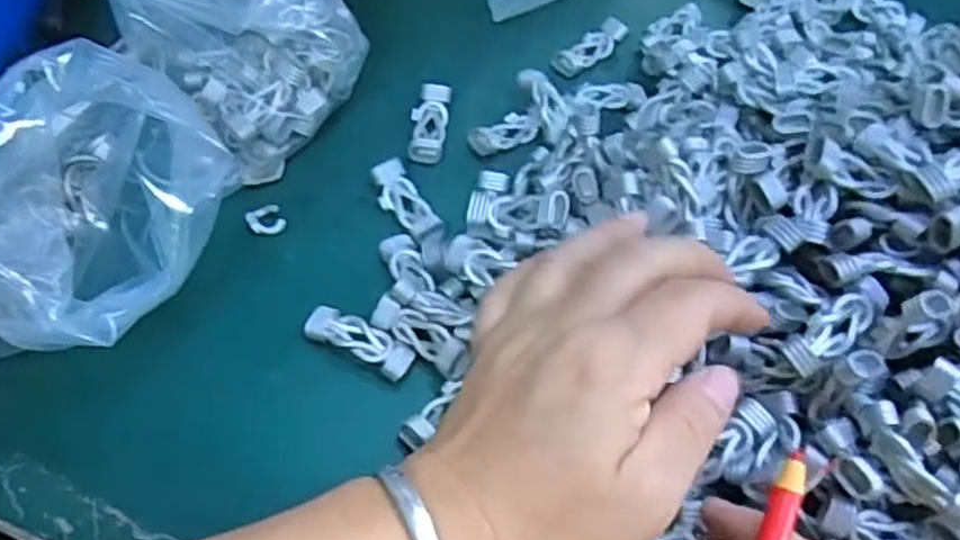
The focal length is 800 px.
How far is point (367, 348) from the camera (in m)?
0.323
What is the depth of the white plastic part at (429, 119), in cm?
38.8
